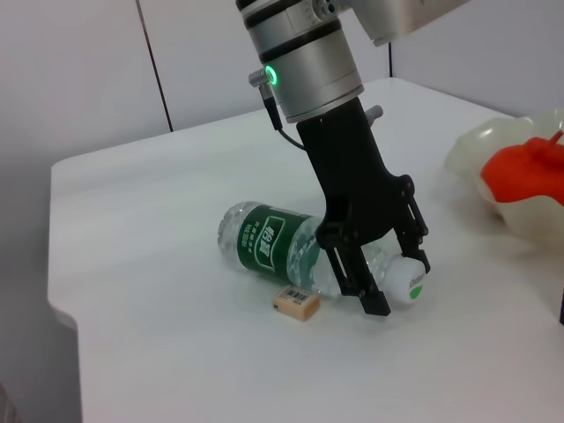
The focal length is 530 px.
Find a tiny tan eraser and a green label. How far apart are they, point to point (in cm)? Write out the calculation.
Tiny tan eraser: pixel (298, 303), depth ≈ 41.3 cm
Green label: pixel (269, 228), depth ≈ 43.5 cm
Offset in the image plane ≈ 6.2 cm
Depth offset = 43.5 - 41.3 = 2.2 cm
Total distance = √(offset in the image plane² + depth offset²) = √(6.2² + 2.2²) = 6.6 cm
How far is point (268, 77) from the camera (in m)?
0.35
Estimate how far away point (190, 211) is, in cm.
61.0
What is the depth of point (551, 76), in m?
0.64
